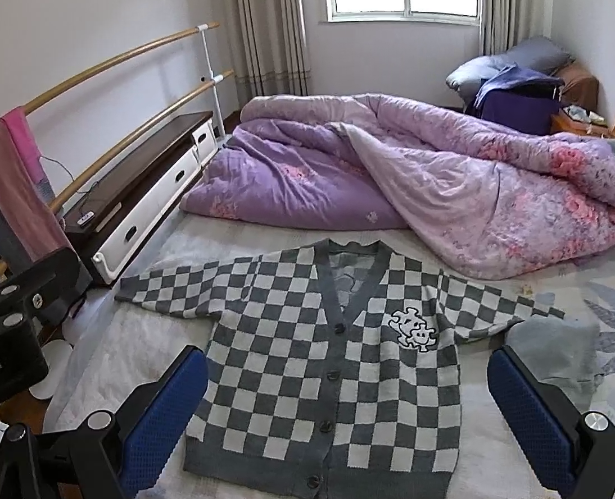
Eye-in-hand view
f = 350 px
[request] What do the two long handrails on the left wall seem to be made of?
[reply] Wood
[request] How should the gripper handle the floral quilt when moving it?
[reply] Grasp a thick fold firmly and lift it slowly so the bulky fabric doesn't drag other things along.
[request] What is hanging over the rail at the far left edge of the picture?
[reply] A pink and greyish cloth
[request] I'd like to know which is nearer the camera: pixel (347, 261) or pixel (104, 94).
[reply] Pixel (347, 261), it seems.
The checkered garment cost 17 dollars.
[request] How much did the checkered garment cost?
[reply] The checkered garment cost 17 dollars.
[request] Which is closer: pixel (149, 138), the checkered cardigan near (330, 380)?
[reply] Going with the checkered cardigan near (330, 380).
